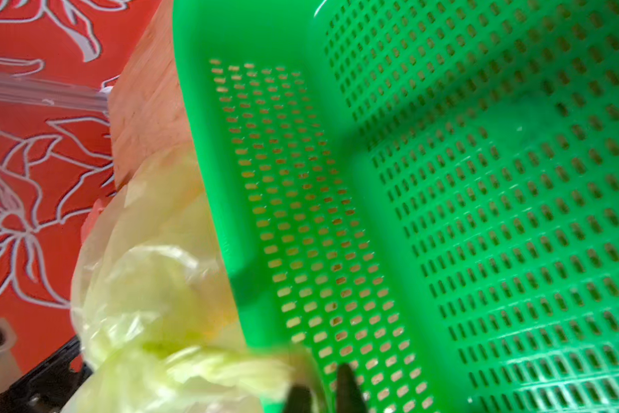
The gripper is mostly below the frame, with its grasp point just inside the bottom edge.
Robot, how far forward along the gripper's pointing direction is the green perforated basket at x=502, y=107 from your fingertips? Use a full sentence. The forward offset of the green perforated basket at x=502, y=107 from the gripper's fingertips along the gripper's pointing direction is 10.9 cm.
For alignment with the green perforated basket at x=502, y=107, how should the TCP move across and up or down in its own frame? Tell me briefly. You'd move 8.8 cm right and 4.7 cm up.
